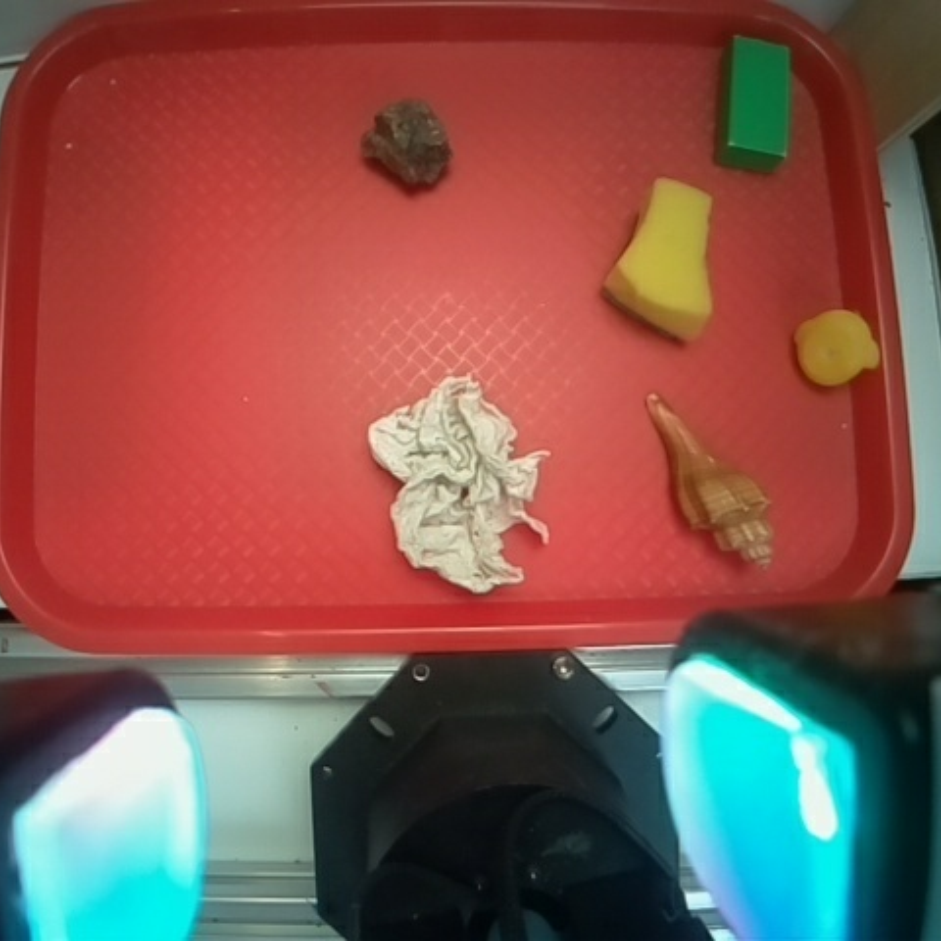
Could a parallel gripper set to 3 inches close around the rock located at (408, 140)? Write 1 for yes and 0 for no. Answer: 1
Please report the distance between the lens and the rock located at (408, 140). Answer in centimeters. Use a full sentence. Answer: Looking through the camera, the rock located at (408, 140) is about 28.9 centimeters away.
